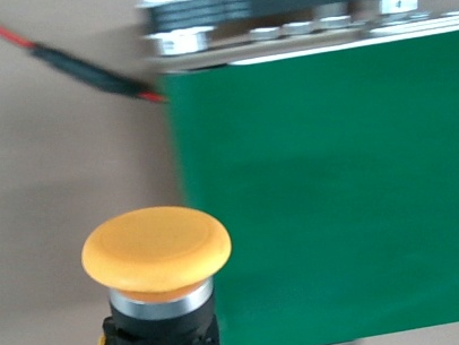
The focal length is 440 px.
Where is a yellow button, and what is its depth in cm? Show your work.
Location: (152, 253)
Edges: (83, 254), (228, 254)
Size in the image = 228 - 83 = 145 px
True size ~ 3.9 cm
Distance from the camera = focal length * true size / size in the image = 440 * 3.9 / 145 = 11.8 cm
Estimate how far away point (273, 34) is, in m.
0.176
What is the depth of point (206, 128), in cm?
18.1
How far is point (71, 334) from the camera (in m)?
0.304
